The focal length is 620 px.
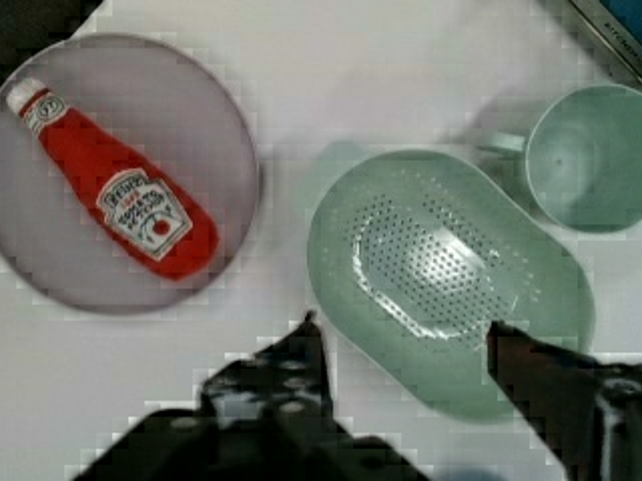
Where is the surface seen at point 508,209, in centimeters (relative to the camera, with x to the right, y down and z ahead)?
(15.7, -2.6, 52.8)

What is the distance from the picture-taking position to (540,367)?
154mm

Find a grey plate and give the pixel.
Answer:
(197, 111)

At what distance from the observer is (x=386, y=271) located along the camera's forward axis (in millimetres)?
556

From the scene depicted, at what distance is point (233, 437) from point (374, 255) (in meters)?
0.451

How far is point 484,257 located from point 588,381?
1.424ft

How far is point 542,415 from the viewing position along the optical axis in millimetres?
156

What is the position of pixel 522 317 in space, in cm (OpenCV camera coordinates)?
(17.7, 6.8, 55.8)

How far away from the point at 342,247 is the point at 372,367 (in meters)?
0.120

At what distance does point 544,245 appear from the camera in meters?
0.538

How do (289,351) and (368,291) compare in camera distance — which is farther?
(368,291)

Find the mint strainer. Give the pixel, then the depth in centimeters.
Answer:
(448, 275), 55.9 centimeters

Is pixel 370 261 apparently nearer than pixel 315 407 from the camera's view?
No

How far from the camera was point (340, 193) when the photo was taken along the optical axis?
1.761 ft

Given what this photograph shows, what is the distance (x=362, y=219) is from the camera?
550mm

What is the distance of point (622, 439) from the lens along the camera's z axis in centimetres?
11.9

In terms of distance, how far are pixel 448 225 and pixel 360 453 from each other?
18.85 inches

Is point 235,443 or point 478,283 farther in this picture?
point 478,283

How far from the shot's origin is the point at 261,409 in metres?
0.111
